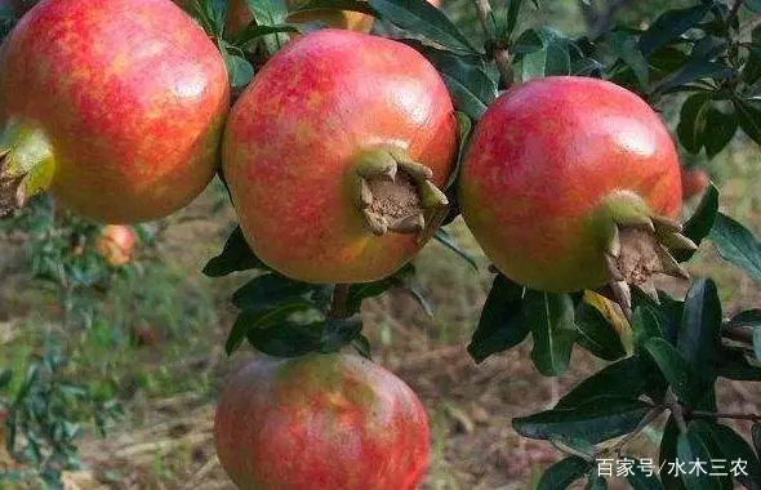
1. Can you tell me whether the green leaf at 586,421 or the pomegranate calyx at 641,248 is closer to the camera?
the pomegranate calyx
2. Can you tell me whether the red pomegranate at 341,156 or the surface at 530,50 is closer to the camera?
the red pomegranate at 341,156
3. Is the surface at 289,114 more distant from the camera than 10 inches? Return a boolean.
true
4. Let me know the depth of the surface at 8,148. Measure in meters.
0.570 meters
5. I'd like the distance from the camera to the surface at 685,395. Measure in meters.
0.630 meters
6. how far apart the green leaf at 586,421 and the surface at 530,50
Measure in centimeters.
15.3 centimeters
